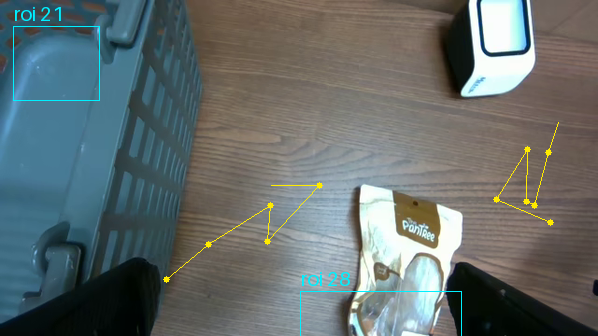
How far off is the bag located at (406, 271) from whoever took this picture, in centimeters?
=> 36.1 cm
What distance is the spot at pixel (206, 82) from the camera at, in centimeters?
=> 42.0 cm
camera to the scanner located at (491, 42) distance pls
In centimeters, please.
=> 39.3 cm
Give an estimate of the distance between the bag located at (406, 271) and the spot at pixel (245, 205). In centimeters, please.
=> 21.5 cm
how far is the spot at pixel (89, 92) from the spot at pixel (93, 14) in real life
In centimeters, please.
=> 9.6 cm
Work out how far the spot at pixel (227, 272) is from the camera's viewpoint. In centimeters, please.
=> 37.7 cm
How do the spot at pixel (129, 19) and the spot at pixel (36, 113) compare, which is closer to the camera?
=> The spot at pixel (129, 19)
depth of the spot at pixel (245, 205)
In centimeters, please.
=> 39.4 cm
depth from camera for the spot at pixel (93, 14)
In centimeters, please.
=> 35.1 cm
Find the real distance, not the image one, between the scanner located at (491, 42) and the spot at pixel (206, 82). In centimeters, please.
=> 38.4 cm
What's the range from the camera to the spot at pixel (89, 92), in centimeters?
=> 38.9 cm
